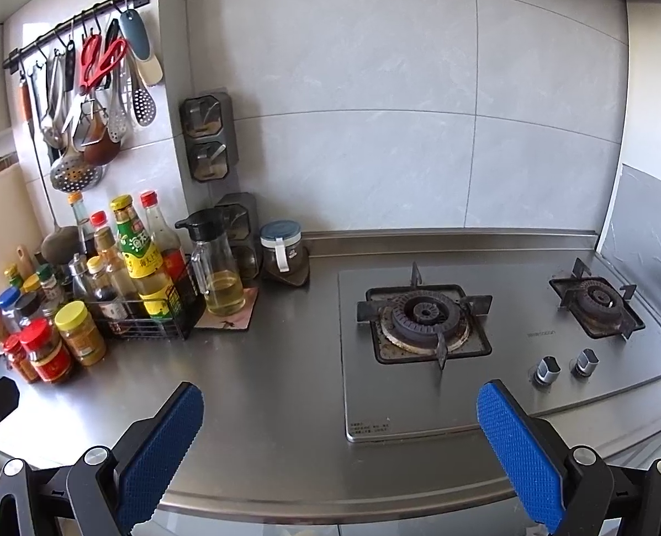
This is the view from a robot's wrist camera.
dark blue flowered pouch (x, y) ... not in view
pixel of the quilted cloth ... quilted cloth not visible
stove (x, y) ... (423, 319)
